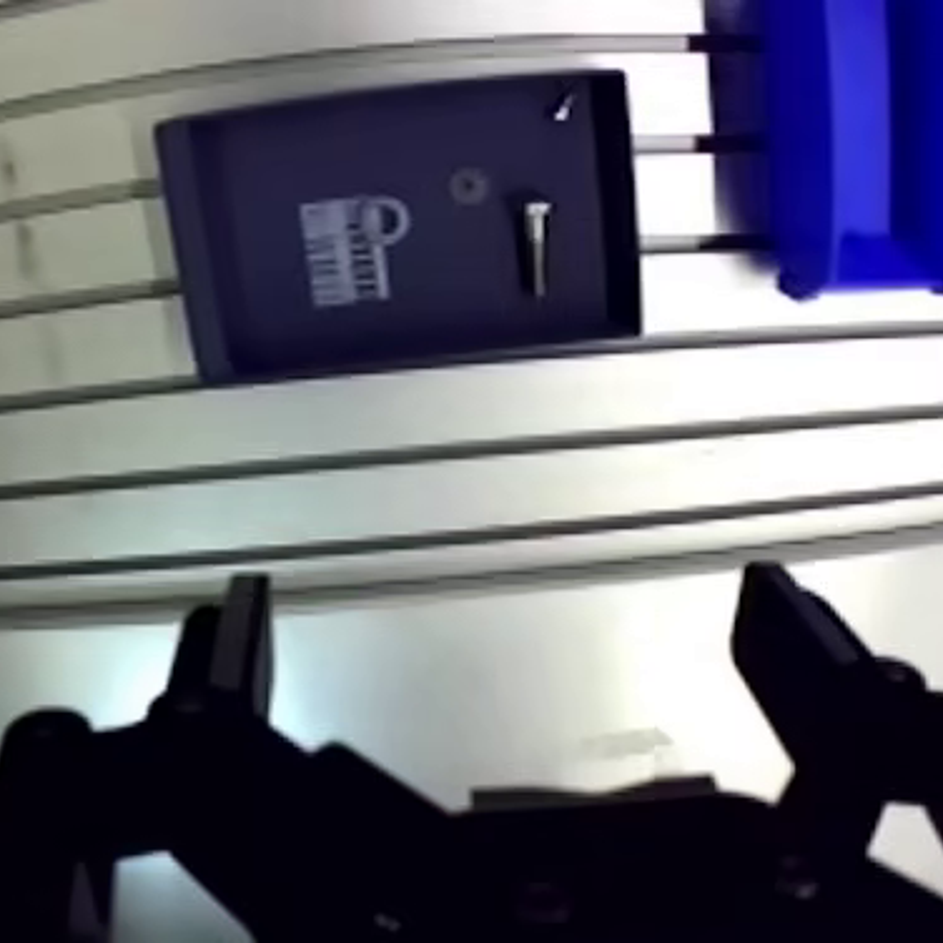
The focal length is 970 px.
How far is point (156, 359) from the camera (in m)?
0.473
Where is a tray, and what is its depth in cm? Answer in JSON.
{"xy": [201, 274], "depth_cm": 42.6}
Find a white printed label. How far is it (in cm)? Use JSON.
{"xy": [347, 247], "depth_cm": 44.1}
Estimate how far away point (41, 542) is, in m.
0.518
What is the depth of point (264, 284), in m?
0.450
